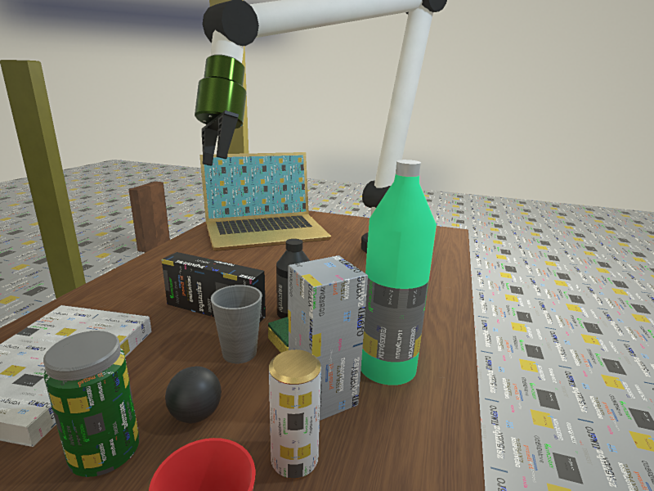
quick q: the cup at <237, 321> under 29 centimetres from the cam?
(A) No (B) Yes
(A)
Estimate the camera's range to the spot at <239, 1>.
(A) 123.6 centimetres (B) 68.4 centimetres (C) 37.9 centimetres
(B)
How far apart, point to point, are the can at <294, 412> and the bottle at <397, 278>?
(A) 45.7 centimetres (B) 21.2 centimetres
(B)
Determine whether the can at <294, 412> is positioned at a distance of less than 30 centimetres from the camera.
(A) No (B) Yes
(A)
